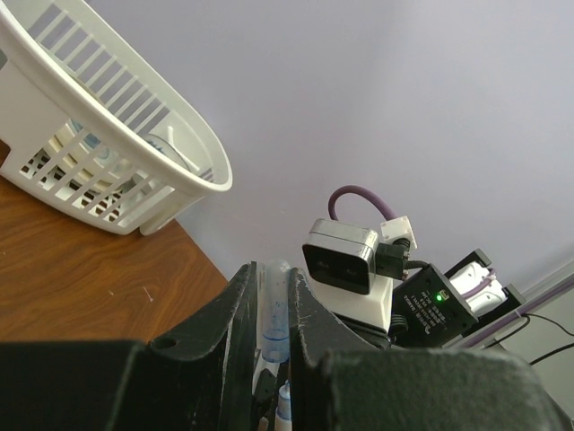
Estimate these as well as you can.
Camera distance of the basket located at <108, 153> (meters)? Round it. roughly 0.43 meters
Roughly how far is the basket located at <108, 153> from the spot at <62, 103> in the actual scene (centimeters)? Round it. roughly 8 centimeters
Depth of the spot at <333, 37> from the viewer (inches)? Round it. roughly 26 inches
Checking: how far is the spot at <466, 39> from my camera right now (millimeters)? roughly 638 millimeters
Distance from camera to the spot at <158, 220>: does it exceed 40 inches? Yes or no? no
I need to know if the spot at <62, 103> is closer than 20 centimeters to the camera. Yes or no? no
